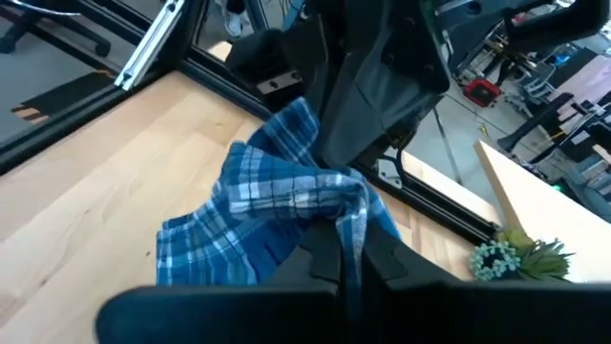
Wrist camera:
Length of the straight line joining the surface at 428,145 and the surface at 474,322 (centimeters)? Number only.
318.4
How much farther than the surface at 51,23 is the surface at 428,145 from the camera (centimeters)? Number only.
143.1
How far would I have to move to get from the surface at 452,242 to the surface at 378,244 in a straight line (centimeters)? Number only.
55.3
Depth reading at the surface at 505,224 (centimeters)? Number only.
71.0
How much greater is the camera distance to the surface at 563,163 than to the surface at 452,242 (centimeters)? Number only.
292.2
Of the surface at 474,322 and the surface at 378,244, is the latter farther from the camera? Answer yes or no.
Yes
What's the distance between the surface at 51,23 and the surface at 563,163 (centimeters)? Number only.
467.8
